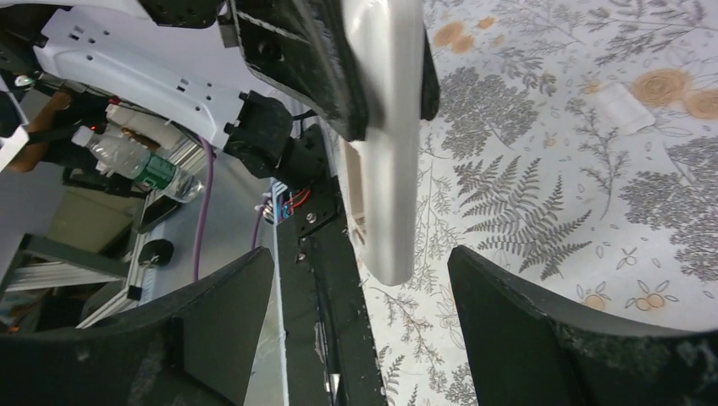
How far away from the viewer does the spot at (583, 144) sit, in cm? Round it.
About 33 cm
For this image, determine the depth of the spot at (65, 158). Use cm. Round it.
About 130 cm
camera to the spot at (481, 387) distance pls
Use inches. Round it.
About 4 in
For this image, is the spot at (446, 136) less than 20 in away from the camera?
Yep
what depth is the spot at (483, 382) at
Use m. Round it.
About 0.11 m
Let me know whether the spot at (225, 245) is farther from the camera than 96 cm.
Nope
